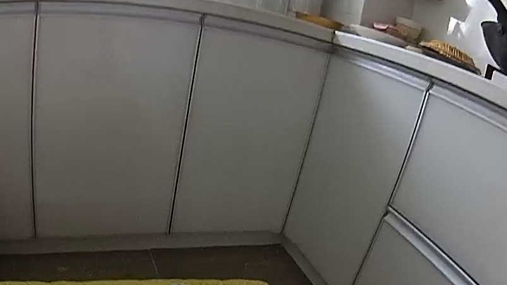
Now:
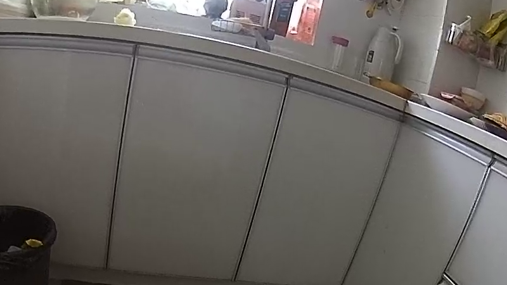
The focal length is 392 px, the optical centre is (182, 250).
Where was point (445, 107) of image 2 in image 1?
[378, 36]
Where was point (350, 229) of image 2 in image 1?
[285, 169]
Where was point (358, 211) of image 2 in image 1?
[292, 149]
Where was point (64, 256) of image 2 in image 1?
out of view
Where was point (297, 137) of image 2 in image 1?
[218, 78]
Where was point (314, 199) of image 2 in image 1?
[243, 141]
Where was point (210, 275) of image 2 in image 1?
[143, 231]
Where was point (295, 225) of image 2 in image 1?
[225, 169]
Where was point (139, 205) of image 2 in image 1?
[59, 167]
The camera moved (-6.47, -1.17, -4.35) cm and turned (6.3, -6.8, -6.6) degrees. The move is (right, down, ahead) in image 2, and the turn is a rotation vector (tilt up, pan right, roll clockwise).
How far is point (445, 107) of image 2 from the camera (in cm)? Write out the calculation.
Match in image 1: (378, 36)
Lens distortion: too large to triangulate
Estimated depth ≈ 105.2 cm
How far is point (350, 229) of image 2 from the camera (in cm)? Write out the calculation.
Match in image 1: (285, 169)
Lens distortion: too large to triangulate
Estimated depth ≈ 119.0 cm
